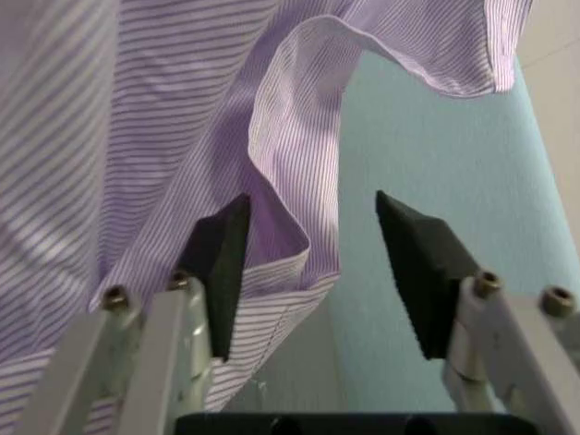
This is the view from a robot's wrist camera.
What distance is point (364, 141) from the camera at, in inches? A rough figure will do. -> 20 in.
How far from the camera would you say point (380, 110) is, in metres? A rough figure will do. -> 0.51 m.
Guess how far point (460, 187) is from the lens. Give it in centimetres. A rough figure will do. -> 46 cm.
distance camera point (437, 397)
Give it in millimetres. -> 449 mm.
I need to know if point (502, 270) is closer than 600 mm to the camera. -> Yes.
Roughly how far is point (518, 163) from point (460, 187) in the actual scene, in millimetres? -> 80 mm.
